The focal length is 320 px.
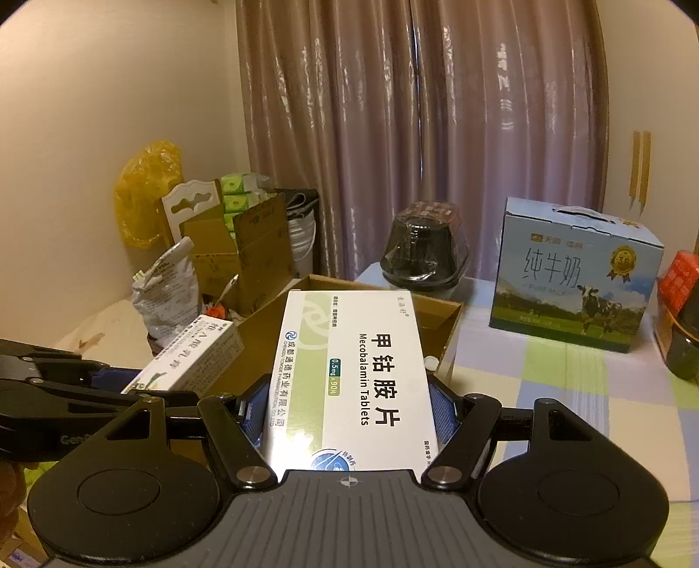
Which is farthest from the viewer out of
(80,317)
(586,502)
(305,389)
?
(80,317)

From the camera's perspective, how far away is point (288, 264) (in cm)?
144.6

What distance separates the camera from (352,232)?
165.5cm

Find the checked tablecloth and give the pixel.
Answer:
(568, 380)

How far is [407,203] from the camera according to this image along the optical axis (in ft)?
4.84

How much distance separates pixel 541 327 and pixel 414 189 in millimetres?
1088

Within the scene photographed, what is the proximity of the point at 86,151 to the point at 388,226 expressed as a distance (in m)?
1.51

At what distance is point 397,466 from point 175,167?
1.53 m

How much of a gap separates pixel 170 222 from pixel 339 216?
2.726 feet

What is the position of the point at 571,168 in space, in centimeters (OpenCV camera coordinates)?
(91.9, -55.0, 102.7)

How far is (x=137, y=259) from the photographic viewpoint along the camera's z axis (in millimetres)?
1355

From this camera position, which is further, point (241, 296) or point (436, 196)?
point (436, 196)

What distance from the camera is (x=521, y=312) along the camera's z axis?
47.6 cm

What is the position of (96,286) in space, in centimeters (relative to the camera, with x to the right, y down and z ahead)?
(-116.7, -7.5, 118.1)

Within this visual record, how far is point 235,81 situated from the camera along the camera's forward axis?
1509mm

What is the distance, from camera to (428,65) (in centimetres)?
108.0

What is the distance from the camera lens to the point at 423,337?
393 mm

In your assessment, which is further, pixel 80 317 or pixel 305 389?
pixel 80 317
